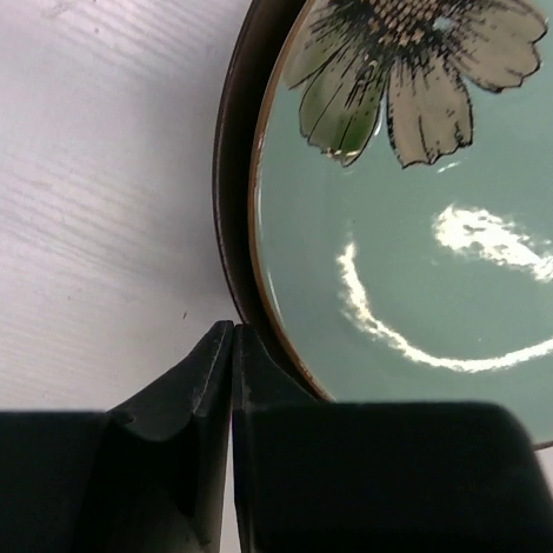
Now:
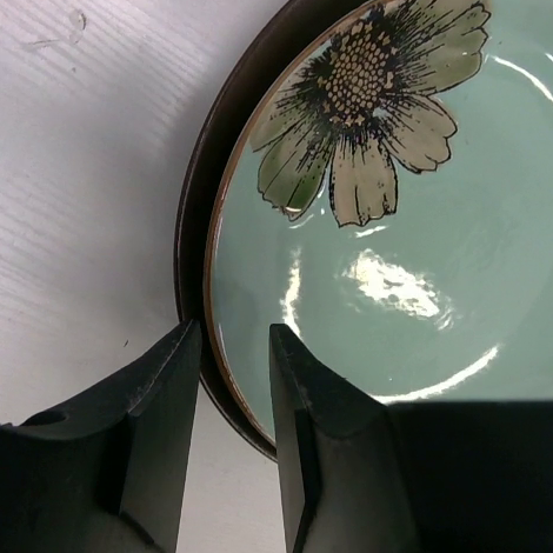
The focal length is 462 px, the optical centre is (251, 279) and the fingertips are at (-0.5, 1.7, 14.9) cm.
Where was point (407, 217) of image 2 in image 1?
[487, 149]
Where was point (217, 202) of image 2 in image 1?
[254, 151]
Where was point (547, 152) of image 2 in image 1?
out of view
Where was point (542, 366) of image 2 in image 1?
out of view
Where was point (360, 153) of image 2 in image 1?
[422, 77]
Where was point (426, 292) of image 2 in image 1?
[517, 236]
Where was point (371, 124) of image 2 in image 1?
[432, 38]
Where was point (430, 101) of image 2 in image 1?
out of view
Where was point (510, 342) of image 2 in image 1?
out of view
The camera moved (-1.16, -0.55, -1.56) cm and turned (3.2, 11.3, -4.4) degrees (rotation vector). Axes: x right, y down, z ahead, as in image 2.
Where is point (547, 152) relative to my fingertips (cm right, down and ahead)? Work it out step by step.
Same point in image 1: out of view, so can't triangulate
Depth ≈ 19.1 cm
Right of the camera ≈ 12.4 cm
Down from the camera ≈ -5.3 cm
From the fingertips = (right, down, depth) − fingertips = (12.4, -5.3, 19.1) − (-0.5, 1.7, 14.9) = (12.9, -7.0, 4.2) cm
Is that point where the fingertips would close? no
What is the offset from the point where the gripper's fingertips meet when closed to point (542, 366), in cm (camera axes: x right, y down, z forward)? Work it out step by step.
Same point in image 1: out of view, so can't triangulate
Depth ≈ 21.8 cm
Right of the camera ≈ 14.0 cm
Down from the camera ≈ 4.2 cm
From the fingertips = (right, down, depth) − fingertips = (14.0, 4.2, 21.8) − (-0.5, 1.7, 14.9) = (14.5, 2.5, 6.9) cm
Is that point where the fingertips would close? no
